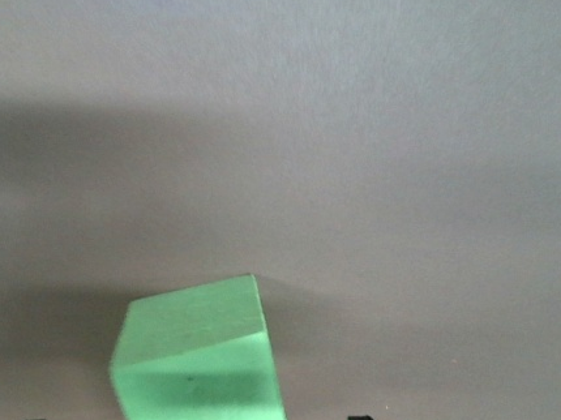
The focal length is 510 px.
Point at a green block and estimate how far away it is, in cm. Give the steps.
Position in the image: (193, 369)
Edge pixels: (121, 402), (275, 367)
Size in the image = √((275 − 121)² + (402 − 367)²) = 158 px
True size ≈ 6.1 cm
Depth = focal length × true size ÷ size in the image = 510 × 6.1 ÷ 158 = 19.7 cm
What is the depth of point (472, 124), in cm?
22.0
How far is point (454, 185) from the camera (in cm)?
22.8
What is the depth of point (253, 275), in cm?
23.5
